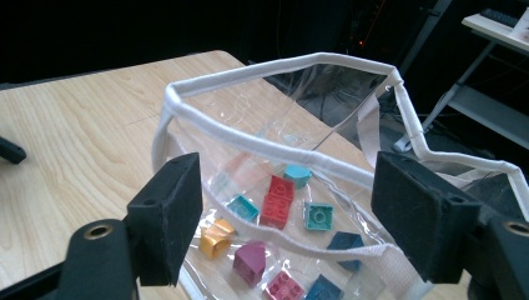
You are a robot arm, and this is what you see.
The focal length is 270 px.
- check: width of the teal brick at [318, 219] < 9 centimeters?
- Yes
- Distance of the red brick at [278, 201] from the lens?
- The red brick at [278, 201] lies at roughly 34.6 centimeters from the camera.
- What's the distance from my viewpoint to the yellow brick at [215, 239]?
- The depth at the yellow brick at [215, 239] is 27.9 centimeters.
